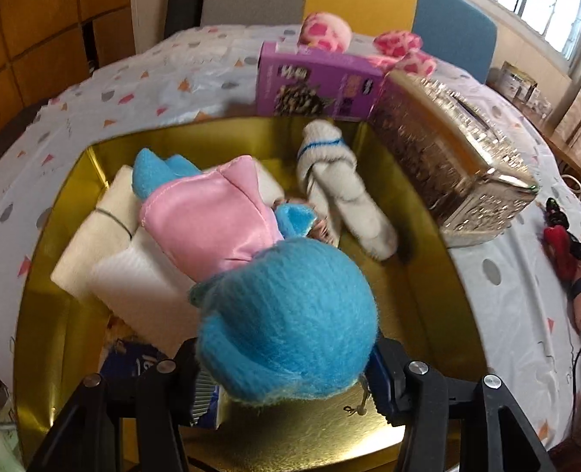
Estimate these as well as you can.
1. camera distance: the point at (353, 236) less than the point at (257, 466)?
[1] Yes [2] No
2
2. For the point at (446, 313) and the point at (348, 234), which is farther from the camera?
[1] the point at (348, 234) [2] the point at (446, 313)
1
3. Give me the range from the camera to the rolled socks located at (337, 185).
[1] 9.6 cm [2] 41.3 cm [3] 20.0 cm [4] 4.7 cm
3
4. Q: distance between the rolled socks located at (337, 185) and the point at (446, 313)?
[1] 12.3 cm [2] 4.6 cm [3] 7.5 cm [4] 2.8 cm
1
